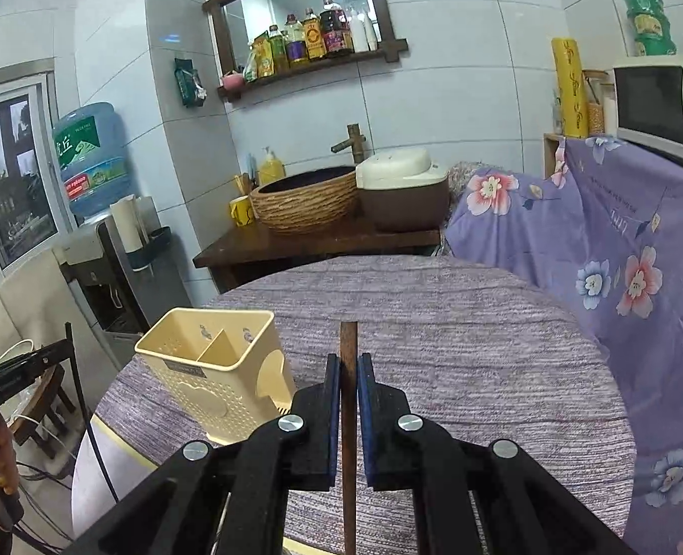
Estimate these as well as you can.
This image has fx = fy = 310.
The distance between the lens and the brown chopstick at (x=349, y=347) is 0.115 m.
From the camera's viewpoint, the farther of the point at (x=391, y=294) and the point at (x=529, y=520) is the point at (x=391, y=294).
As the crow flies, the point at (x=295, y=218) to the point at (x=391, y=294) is 0.450 m.
